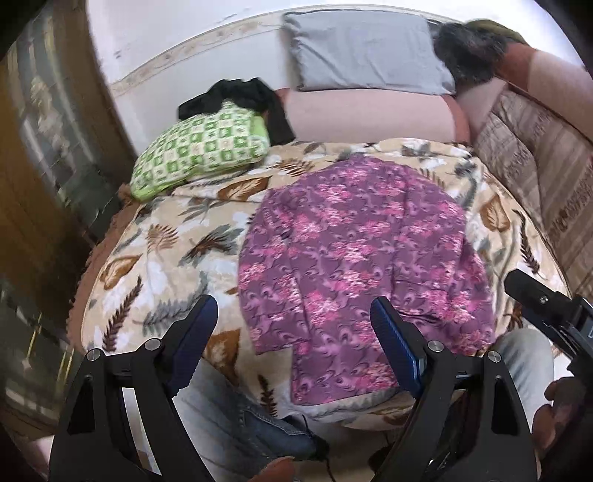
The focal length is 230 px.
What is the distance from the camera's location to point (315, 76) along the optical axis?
0.681 m

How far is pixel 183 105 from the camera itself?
637mm

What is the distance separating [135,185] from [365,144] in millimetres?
806

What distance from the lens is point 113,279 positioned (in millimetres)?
470

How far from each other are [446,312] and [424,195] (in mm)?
287

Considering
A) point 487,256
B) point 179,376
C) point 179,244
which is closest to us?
point 179,376

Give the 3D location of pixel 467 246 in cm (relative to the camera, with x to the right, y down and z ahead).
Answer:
(31.8, 0.5, 33.2)

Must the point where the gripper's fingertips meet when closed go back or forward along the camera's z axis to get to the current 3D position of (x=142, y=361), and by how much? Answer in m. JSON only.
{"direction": "back", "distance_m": 0.069}

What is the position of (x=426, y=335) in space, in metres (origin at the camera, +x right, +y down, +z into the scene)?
(0.202, 0.141, 0.287)

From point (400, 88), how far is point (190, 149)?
786 millimetres

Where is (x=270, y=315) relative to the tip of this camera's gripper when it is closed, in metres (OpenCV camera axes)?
(-0.035, 0.076, 0.206)

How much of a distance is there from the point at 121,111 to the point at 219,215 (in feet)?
3.362

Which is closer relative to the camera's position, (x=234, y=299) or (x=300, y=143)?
(x=234, y=299)

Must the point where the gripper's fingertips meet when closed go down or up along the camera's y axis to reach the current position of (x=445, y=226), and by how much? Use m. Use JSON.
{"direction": "up", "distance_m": 0.068}

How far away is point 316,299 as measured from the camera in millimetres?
343

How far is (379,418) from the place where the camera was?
346mm

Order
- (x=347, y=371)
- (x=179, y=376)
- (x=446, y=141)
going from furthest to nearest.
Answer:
(x=446, y=141), (x=347, y=371), (x=179, y=376)

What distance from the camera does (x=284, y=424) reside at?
0.366 m

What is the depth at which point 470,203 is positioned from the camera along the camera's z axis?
18.14 inches

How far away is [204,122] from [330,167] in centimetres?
43.5

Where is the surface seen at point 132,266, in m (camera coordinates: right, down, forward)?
(-0.427, 0.063, 0.495)

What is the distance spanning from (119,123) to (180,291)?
3.708 feet

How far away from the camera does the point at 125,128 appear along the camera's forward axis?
2.944 feet

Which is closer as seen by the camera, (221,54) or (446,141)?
(446,141)

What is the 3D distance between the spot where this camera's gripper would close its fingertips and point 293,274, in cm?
24.8

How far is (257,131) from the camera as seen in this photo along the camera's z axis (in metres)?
0.709

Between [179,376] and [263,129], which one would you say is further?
[263,129]
